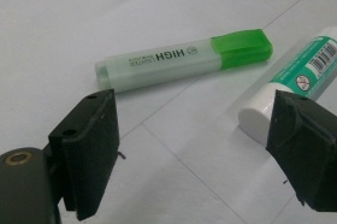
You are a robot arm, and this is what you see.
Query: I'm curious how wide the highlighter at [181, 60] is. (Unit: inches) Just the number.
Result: 0.9
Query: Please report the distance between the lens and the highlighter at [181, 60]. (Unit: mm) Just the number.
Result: 170
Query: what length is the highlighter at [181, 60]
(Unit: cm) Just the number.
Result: 11.9
